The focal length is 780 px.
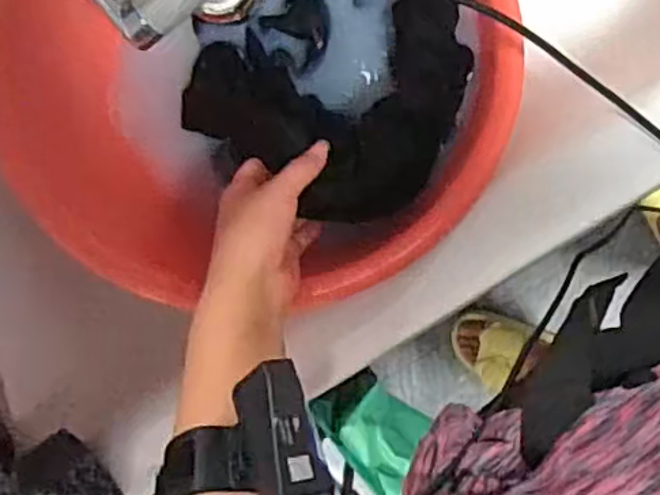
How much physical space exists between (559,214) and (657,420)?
24.7 centimetres

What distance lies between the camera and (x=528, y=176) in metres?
0.533

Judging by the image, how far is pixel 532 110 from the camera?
53.5cm

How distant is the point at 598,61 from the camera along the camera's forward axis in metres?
0.609

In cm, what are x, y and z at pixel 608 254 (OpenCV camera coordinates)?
(45.9, 1.3, 122.3)

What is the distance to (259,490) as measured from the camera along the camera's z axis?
0.386 metres

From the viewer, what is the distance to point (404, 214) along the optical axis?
0.578 metres

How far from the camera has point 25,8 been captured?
584mm

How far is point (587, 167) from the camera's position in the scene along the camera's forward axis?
1.701ft

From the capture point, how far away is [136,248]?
61.3 centimetres

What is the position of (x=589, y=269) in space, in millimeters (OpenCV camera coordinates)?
(435, 37, 1246)

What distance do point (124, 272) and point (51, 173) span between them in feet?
0.279

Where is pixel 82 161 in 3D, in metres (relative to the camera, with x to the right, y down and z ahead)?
(-0.173, -0.064, 0.601)

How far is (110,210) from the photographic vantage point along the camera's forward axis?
0.607 meters
